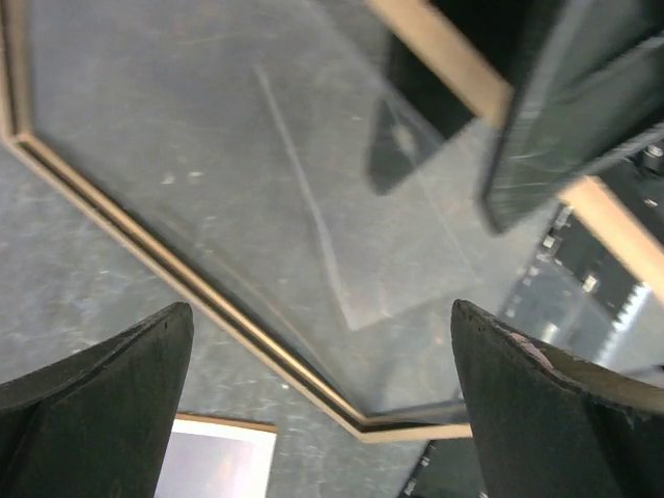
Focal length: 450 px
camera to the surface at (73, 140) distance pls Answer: about 395 mm
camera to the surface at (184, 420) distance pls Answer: about 429 mm
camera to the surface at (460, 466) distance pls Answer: about 472 mm
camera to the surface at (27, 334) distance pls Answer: about 407 mm
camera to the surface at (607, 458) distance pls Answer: about 66 mm
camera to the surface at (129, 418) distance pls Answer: about 98 mm
